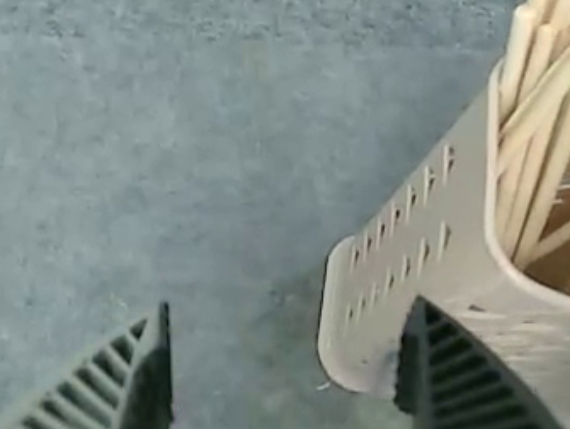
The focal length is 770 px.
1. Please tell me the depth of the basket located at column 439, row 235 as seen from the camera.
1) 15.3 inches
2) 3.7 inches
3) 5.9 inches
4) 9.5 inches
4
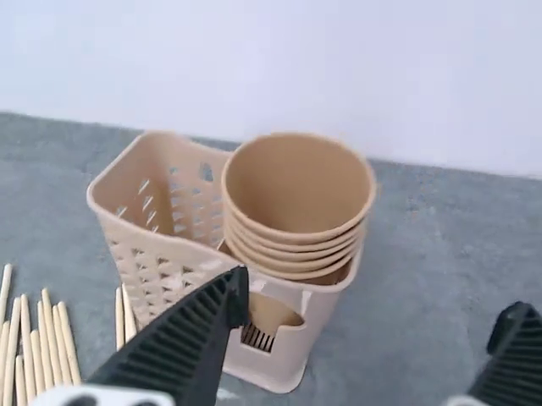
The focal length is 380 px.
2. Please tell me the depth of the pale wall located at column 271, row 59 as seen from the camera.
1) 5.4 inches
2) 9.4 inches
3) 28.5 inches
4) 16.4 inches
4
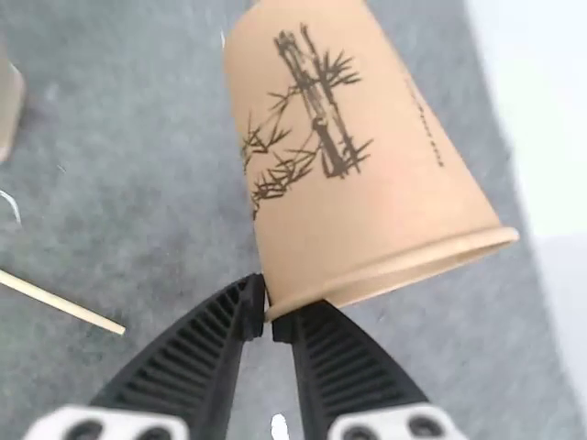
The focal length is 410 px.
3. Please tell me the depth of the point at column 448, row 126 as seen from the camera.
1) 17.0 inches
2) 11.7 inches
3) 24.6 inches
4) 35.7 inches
1
